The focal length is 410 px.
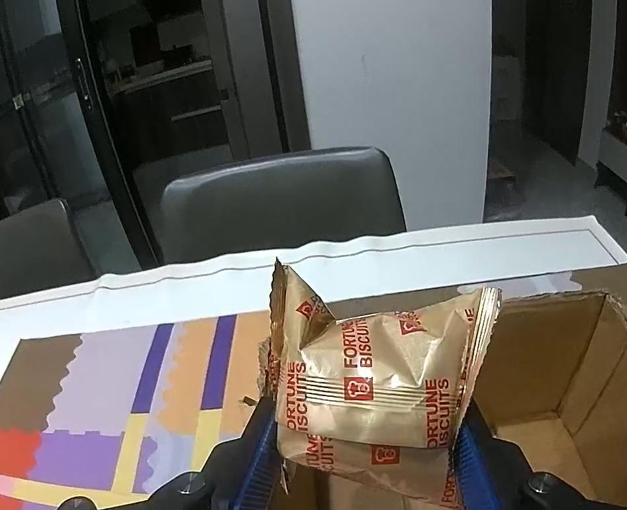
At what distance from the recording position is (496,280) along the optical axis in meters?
0.469

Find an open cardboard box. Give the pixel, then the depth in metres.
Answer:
(602, 383), 0.229 metres

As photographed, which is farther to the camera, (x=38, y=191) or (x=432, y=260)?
(x=38, y=191)

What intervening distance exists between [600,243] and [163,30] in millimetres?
3628

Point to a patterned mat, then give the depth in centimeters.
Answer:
[93,403], 40.7 centimeters

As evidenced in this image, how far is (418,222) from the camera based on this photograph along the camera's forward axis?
145.2 centimetres

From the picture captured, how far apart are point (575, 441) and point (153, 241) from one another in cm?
165.1

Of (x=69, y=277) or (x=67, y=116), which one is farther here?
(x=67, y=116)

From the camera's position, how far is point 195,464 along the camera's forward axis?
328 mm

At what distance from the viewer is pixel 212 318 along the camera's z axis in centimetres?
49.5

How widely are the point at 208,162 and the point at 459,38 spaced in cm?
232.2

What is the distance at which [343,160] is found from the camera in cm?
59.6

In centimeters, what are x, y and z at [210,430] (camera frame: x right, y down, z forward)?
(-10.4, 16.5, 35.9)

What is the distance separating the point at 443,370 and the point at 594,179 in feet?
8.852

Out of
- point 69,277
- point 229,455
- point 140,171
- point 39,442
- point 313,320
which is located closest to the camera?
point 229,455

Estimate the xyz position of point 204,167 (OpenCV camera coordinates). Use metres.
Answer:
(-0.824, -0.668, 2.962)

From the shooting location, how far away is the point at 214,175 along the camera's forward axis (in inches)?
24.20

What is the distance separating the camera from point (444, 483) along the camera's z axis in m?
0.086

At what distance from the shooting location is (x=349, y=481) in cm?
28.5
